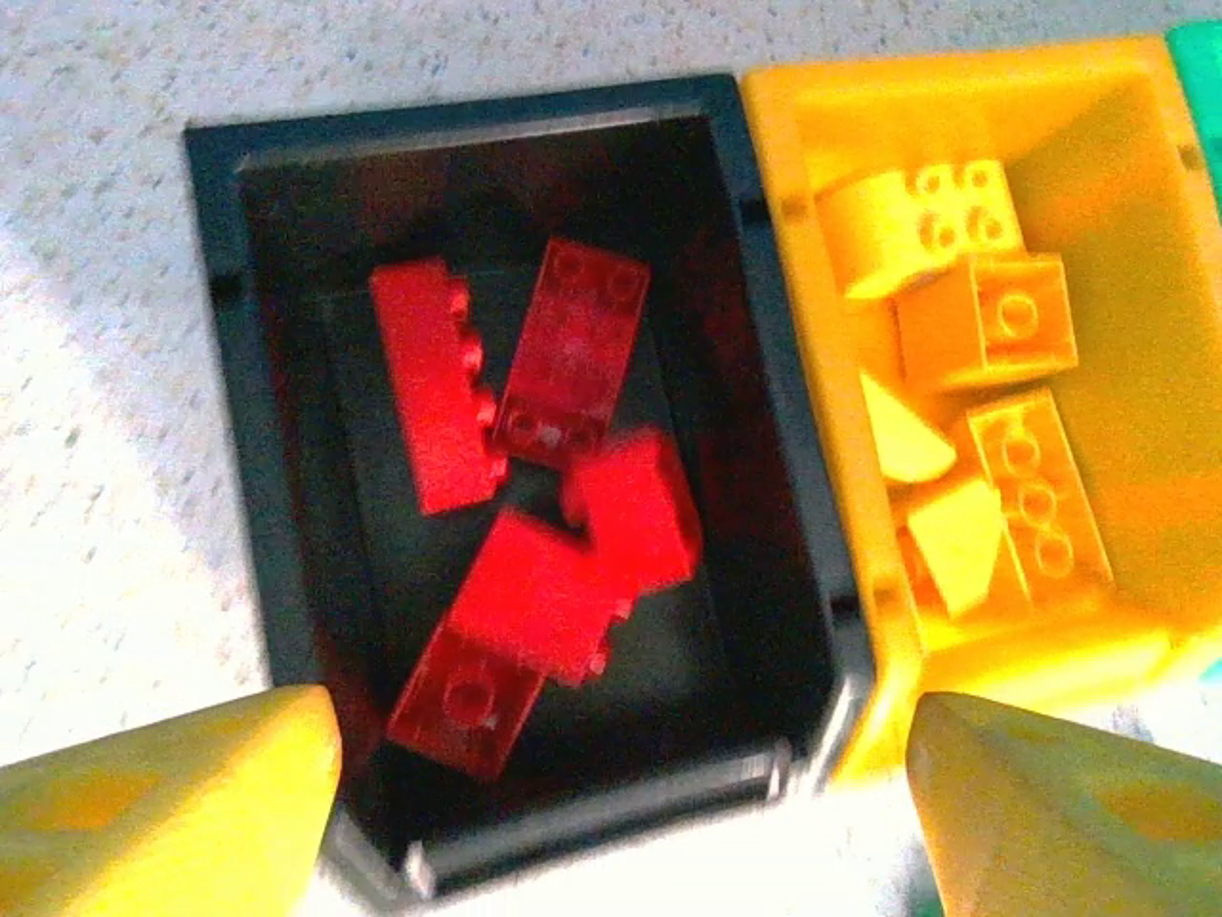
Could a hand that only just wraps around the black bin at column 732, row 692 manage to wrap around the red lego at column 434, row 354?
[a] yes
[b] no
a
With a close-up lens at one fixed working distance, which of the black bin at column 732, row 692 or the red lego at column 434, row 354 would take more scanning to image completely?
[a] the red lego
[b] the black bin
b
